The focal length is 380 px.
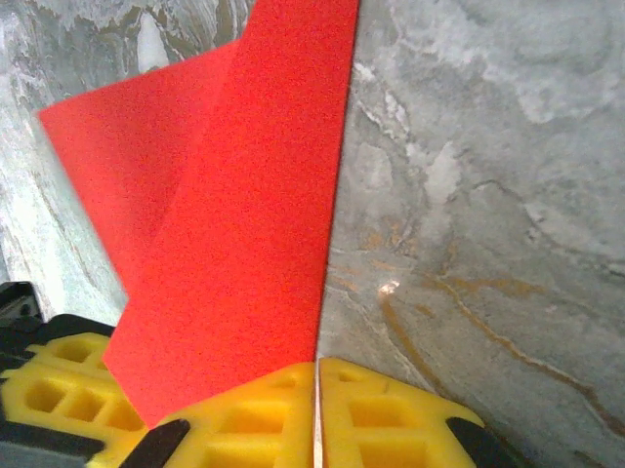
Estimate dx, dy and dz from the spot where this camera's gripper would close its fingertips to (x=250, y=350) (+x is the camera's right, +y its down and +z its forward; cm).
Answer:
(-1.7, -0.6, 0.4)

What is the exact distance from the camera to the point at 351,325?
8.5cm

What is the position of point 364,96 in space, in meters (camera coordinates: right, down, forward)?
(0.009, -0.025, 0.070)

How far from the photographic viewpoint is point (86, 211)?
0.200m

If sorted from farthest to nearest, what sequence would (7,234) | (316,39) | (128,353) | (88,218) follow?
(7,234) → (88,218) → (128,353) → (316,39)

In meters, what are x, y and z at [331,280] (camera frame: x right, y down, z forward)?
(0.004, 0.010, 0.087)

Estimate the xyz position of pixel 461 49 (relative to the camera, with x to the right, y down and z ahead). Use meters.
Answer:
(0.022, -0.028, 0.056)

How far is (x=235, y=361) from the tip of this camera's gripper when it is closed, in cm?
2.2

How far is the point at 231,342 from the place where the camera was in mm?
98

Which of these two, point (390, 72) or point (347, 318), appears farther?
point (347, 318)

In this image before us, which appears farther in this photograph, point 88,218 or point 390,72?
point 88,218

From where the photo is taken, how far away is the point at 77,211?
0.726 ft

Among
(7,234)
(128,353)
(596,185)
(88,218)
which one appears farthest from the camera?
(7,234)

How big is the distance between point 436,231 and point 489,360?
24mm

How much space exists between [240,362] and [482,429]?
60 millimetres

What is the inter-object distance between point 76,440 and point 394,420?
8.3 cm

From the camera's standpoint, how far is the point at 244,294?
94 mm

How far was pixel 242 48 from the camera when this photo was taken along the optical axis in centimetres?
8.0

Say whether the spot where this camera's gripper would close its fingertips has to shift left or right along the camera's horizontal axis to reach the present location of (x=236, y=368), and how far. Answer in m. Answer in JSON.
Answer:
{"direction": "left", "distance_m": 0.021}

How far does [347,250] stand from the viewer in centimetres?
8.1

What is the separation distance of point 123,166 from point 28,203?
0.787 ft

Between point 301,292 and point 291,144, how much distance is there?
0.111ft

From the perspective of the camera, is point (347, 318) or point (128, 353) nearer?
point (347, 318)

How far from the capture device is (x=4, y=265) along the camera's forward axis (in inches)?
22.33

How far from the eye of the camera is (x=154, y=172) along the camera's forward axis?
0.134 meters

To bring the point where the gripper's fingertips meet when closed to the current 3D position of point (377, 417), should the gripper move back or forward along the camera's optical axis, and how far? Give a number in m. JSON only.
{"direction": "back", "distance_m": 0.021}

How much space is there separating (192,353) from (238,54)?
76 millimetres
